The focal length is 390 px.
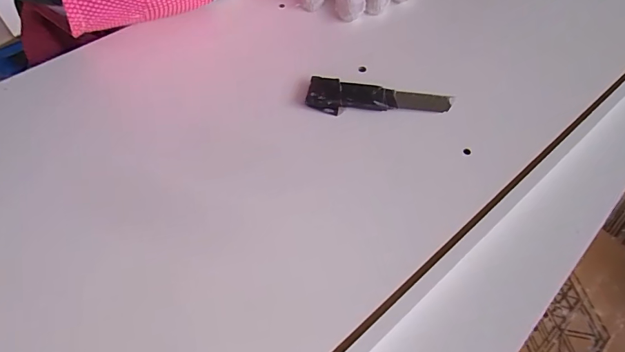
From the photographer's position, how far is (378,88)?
26.3 centimetres

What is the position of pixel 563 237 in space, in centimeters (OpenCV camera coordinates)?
(15.1, 3.7, 23.2)

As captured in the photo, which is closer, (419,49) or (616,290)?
(616,290)

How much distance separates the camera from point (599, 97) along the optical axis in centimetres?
26.3

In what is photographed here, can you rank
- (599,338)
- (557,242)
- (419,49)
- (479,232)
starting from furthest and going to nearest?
(419,49)
(599,338)
(557,242)
(479,232)

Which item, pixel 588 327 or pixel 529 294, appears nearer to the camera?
pixel 529 294

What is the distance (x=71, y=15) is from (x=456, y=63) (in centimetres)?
41.1

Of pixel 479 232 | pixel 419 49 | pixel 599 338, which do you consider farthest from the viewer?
pixel 419 49

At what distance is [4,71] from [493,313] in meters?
1.60

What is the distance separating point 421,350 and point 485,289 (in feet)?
0.18

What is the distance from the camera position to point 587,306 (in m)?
0.27

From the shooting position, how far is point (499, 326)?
0.668ft

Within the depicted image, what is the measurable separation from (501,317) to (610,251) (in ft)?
0.49

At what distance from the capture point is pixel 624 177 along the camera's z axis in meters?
0.25

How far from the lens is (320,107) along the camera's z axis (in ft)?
0.83

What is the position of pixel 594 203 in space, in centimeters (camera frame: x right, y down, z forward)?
(17.6, 1.7, 24.1)

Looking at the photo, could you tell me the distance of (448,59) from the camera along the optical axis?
49.2cm

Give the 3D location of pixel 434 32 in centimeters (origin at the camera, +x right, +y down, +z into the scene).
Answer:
(16.9, -19.8, 53.1)

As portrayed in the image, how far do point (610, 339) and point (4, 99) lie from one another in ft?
1.43

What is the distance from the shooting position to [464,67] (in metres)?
0.47

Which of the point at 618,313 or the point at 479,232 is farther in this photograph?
the point at 618,313
